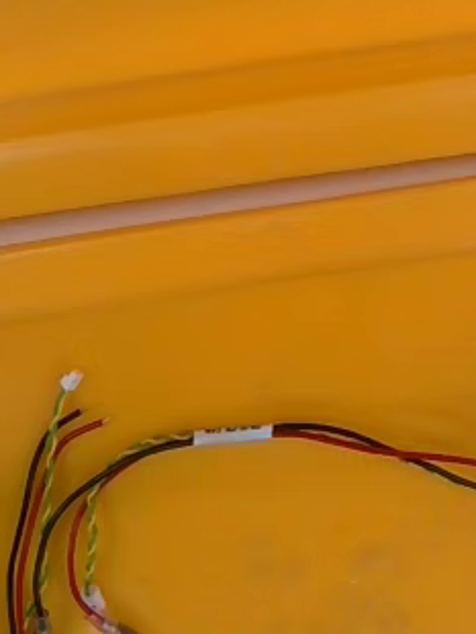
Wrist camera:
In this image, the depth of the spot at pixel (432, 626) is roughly 27 cm.
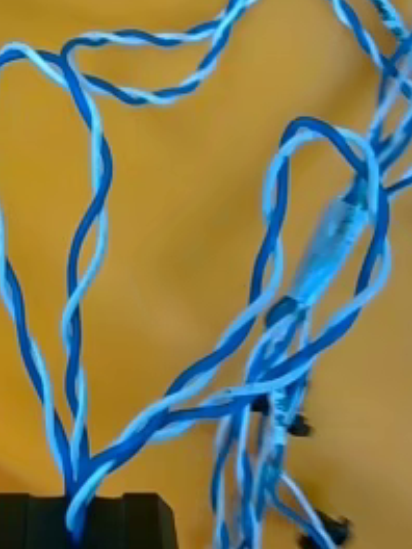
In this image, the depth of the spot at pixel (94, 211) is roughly 15 cm.
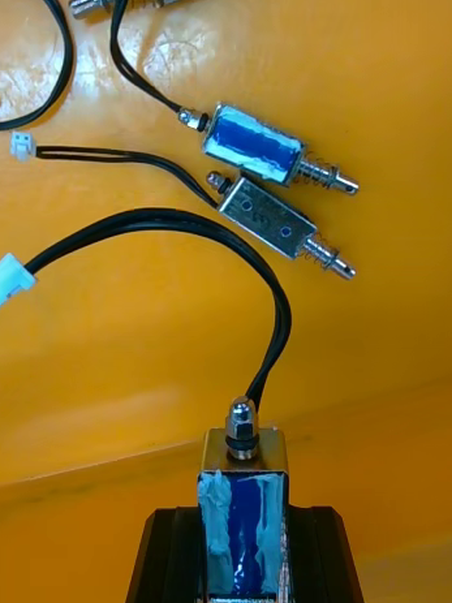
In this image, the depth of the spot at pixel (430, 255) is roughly 18 cm.
